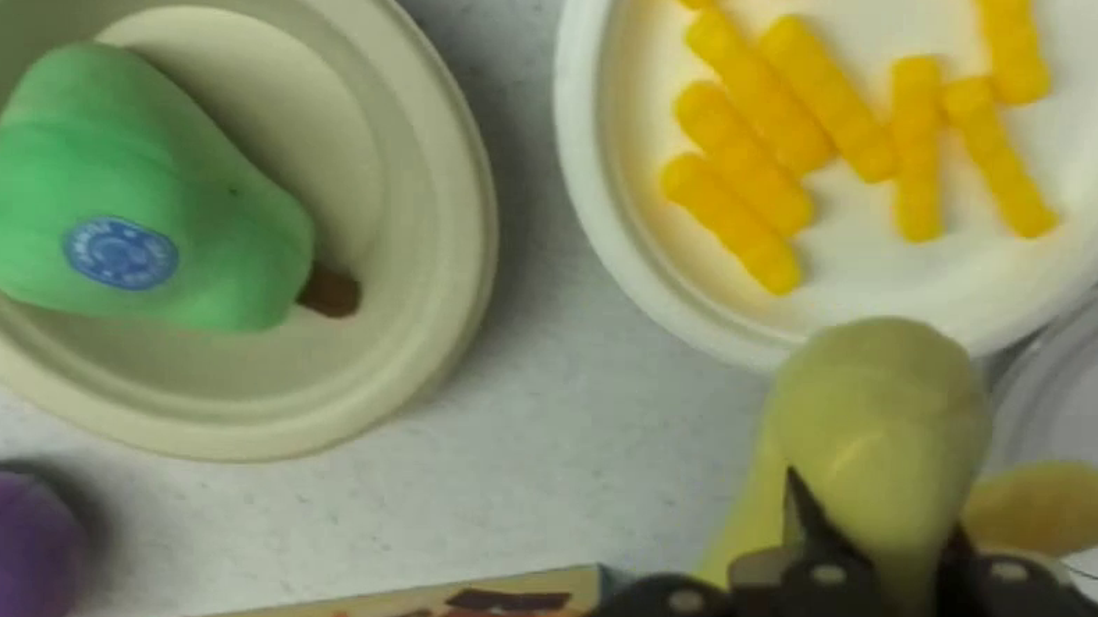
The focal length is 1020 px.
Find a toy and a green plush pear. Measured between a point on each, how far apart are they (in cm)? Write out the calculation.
Toy: at (882, 411), depth ~ 14.5 cm
Green plush pear: at (131, 190), depth ~ 24.1 cm
Gap in the image plane ~ 16.5 cm
Depth gap = 24.1 - 14.5 = 9.6 cm
Total distance = sqrt(gap in the image plane**2 + depth gap**2) = sqrt(16.5**2 + 9.6**2) = 19.1 cm
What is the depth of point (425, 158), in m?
0.256
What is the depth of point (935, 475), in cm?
14.1
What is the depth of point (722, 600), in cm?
12.1
